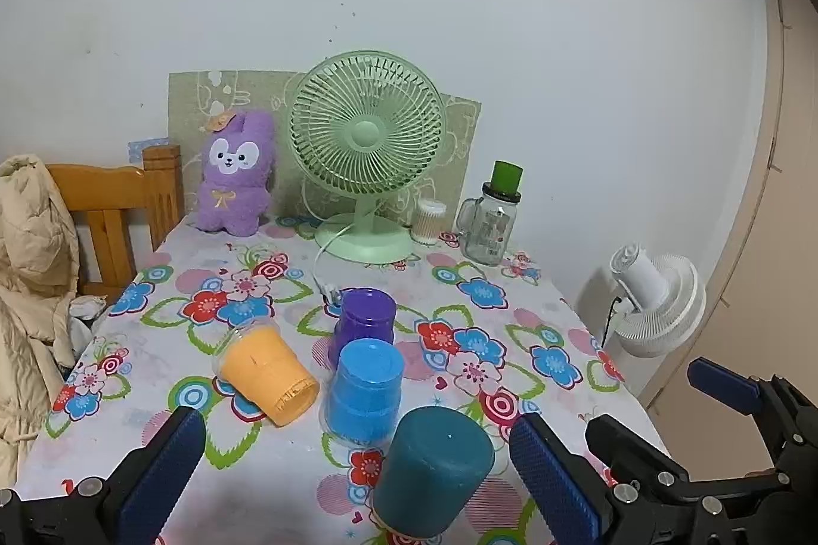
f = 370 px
Depth of the blue cup located at 362,403 from the viewer? Answer: Roughly 28.3 cm.
Does the blue cup located at 362,403 measure wider than 8.2 cm across? Answer yes or no. Answer: No.
Find the distance between the green desk fan and the camera. Answer: Roughly 42.3 cm.
Measure how far the green desk fan located at 368,120 and the orange cup located at 256,360 are from each other. Answer: Roughly 32.0 cm.
How far is the purple cup located at 368,311 to the blue cup located at 362,403? Answer: Roughly 9.4 cm.
